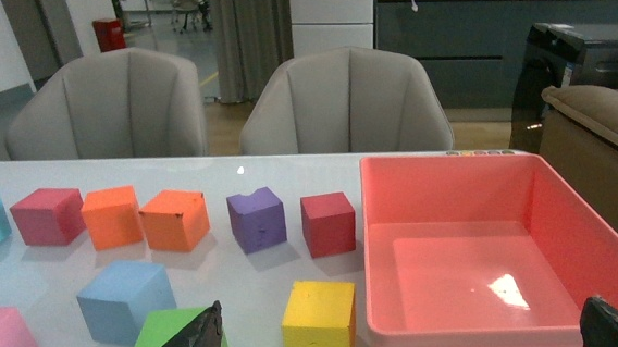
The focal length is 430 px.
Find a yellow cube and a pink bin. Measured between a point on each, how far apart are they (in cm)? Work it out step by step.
Yellow cube: at (320, 310), depth: about 38.9 cm
Pink bin: at (486, 253), depth: about 56.3 cm
Gap across the image: about 20.8 cm
Depth gap = 56.3 - 38.9 = 17.4 cm
Straight-line distance = sqrt(gap across the image^2 + depth gap^2) = sqrt(20.8^2 + 17.4^2) = 27.1 cm
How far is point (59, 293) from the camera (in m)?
0.519
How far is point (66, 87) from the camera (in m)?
1.033
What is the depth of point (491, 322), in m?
0.460
